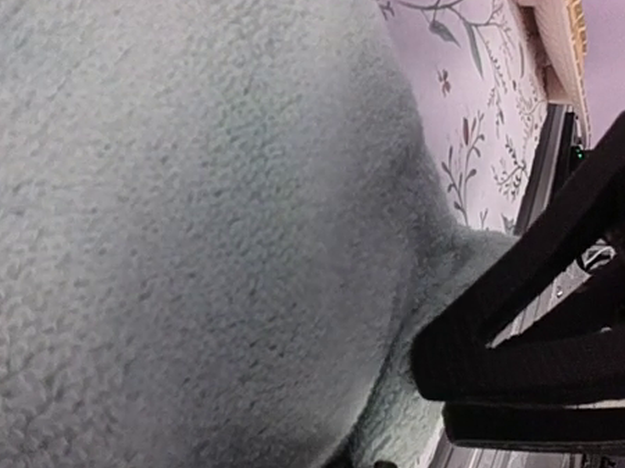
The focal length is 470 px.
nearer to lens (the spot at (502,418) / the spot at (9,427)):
the spot at (9,427)
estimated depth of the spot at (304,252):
7.7 centimeters
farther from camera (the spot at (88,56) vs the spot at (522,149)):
the spot at (522,149)
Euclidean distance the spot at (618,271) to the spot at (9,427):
14.2 centimeters
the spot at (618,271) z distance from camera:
11.6 centimeters
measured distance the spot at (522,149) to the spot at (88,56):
26.2 centimeters
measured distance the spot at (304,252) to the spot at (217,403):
2.8 centimeters
